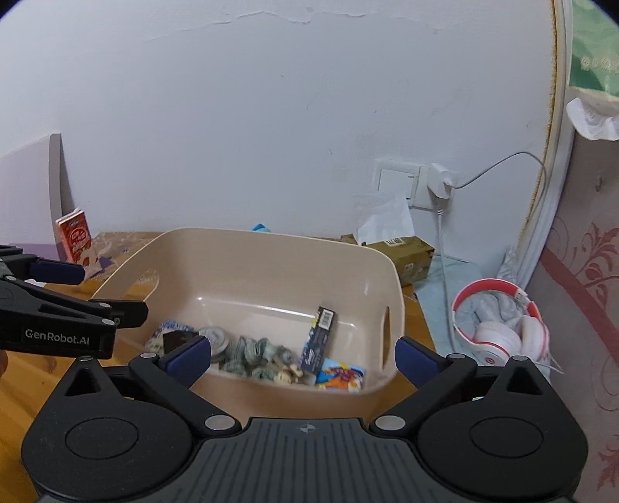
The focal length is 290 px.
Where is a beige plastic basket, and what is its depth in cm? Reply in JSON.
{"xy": [279, 263], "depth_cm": 36.7}
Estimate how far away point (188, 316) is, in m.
0.391
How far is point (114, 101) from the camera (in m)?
0.449
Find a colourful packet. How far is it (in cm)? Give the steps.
Position in the image: (341, 375)
Edges: (319, 372), (362, 383)
Apparent size = √((362 - 319)² + (383 - 372)²) = 44 px
Actual size ≈ 4.8 cm
Distance = focal length × actual size / apparent size = 290 × 4.8 / 44 = 31.6 cm
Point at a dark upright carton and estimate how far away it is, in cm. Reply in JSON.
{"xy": [319, 341], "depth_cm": 32.7}
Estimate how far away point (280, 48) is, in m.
0.404
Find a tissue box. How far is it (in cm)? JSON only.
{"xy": [402, 252], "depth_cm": 43.8}
